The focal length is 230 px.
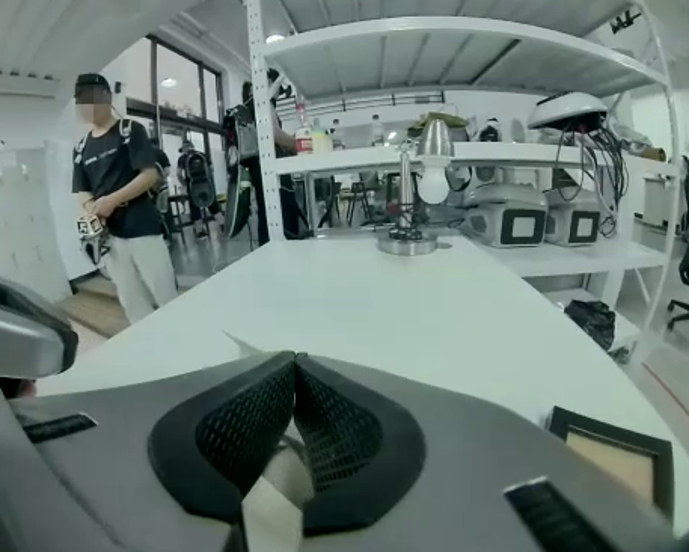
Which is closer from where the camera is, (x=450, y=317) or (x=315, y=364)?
(x=315, y=364)

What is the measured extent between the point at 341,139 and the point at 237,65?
19.805 ft

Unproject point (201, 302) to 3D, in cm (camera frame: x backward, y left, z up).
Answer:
(-33.4, 23.5, -5.1)

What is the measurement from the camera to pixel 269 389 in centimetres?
8.4

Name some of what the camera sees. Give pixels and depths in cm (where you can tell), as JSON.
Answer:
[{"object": "lamp", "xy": [407, 243], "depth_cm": 52.8}, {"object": "case", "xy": [251, 352]}, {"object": "person", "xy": [121, 222], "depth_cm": 73.7}]

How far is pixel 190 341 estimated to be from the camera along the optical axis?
9.61 inches

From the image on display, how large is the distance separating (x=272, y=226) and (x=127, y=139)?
87.0 centimetres

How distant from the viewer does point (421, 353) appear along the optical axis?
239 mm

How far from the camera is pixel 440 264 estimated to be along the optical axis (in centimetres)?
46.5

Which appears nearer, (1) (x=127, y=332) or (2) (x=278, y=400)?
(2) (x=278, y=400)

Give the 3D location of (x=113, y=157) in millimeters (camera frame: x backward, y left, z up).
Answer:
(-623, 1054, 521)

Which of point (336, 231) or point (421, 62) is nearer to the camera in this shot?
point (421, 62)

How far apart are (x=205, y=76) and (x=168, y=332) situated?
21.869ft

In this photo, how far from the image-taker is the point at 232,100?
415.3 centimetres

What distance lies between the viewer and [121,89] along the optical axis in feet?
5.633

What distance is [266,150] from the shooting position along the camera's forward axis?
2.043ft

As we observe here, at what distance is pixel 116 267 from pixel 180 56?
5.693 m

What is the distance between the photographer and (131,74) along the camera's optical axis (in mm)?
1895
